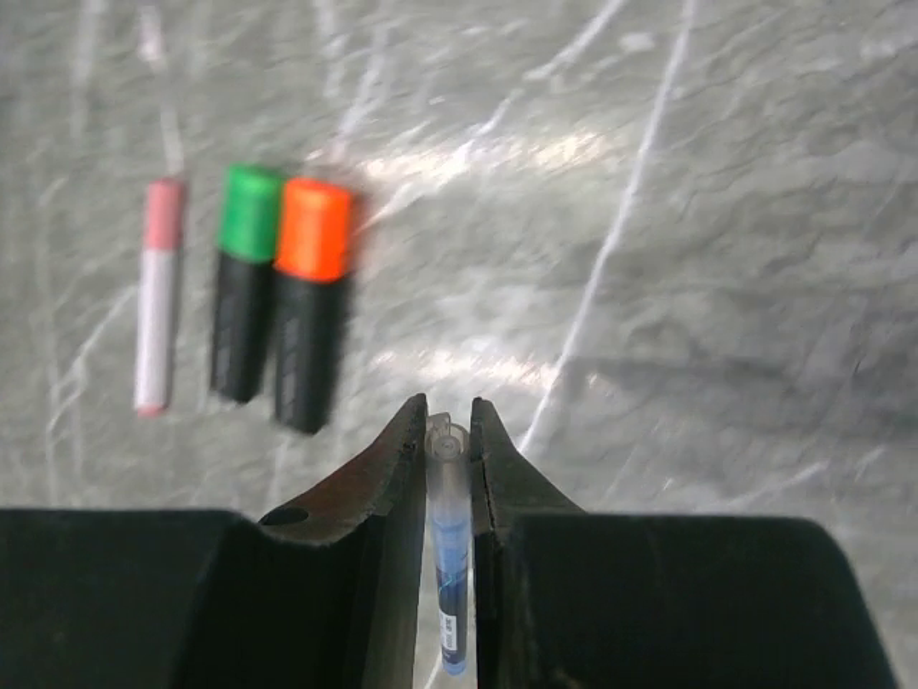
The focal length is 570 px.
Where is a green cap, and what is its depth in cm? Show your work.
Position in the image: (253, 190)
Edge pixels: (244, 259), (256, 167)
Size in pixels = √((256 - 244)² + (259 - 167)²) = 93 px
True size ≈ 3.6 cm
Distance from the camera = focal length · true size / size in pixels = 570 · 3.6 / 93 = 22.1 cm
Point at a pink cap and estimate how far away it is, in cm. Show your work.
Position in the image: (167, 193)
Edge pixels: (161, 249), (167, 178)
Size in pixels = √((167 - 161)² + (249 - 178)²) = 71 px
True size ≈ 3.2 cm
Distance from the camera = focal length · true size / size in pixels = 570 · 3.2 / 71 = 25.7 cm
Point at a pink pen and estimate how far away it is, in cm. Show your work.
Position in the image: (158, 294)
Edge pixels: (140, 295), (175, 298)
Size in pixels = √((175 - 140)² + (298 - 295)²) = 35 px
True size ≈ 1.6 cm
Distance from the camera = focal length · true size / size in pixels = 570 · 1.6 / 35 = 26.1 cm
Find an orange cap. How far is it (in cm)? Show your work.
Position in the image: (313, 254)
Edge pixels: (309, 279), (321, 183)
Size in pixels = √((321 - 309)² + (279 - 183)²) = 97 px
True size ≈ 3.5 cm
Distance from the camera = focal length · true size / size in pixels = 570 · 3.5 / 97 = 20.6 cm
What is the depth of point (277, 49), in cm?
21.1
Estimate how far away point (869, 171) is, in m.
0.14
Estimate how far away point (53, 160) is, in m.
0.28
